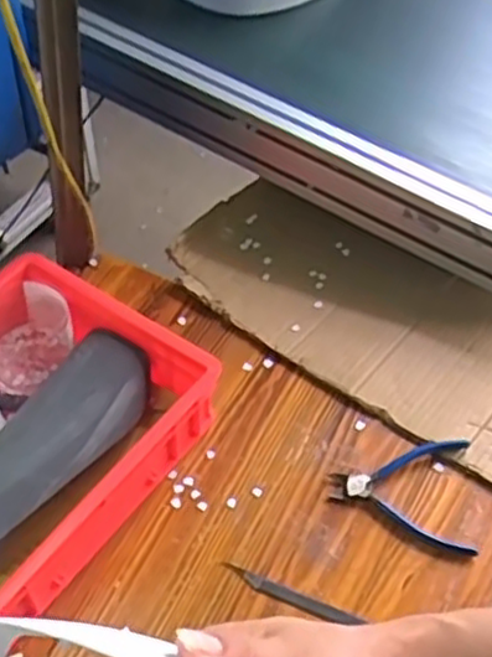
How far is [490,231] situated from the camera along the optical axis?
2.863ft

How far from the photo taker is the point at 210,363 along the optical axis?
77.3cm

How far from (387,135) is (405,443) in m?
0.364

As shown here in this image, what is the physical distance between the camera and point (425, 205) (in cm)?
90.2

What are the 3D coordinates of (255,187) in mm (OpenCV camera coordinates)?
(11, -171, 1016)

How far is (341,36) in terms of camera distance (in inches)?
41.49

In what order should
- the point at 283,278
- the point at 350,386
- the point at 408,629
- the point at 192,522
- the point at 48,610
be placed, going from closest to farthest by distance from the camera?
1. the point at 408,629
2. the point at 48,610
3. the point at 192,522
4. the point at 350,386
5. the point at 283,278

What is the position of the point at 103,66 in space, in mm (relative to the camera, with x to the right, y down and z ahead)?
(-178, -325, 1027)

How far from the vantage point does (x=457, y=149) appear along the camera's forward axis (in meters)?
0.955

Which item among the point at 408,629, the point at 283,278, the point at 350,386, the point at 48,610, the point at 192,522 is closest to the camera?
the point at 408,629

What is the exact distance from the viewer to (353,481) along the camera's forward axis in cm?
77.3

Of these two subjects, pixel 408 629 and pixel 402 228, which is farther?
pixel 402 228

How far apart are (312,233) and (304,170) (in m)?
0.082

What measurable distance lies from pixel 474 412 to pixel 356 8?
573 mm

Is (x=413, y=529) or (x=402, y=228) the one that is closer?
(x=413, y=529)

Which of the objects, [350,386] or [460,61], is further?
[460,61]

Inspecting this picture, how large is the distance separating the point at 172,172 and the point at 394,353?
1.340 meters

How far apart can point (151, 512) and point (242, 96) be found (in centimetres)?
49.7

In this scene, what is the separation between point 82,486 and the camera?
2.438 feet

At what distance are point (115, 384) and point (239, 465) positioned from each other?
0.146 meters

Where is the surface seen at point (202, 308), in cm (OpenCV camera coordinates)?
(-5.0, -2.3, 92.7)

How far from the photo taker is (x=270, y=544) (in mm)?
744

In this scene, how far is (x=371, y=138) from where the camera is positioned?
0.920m
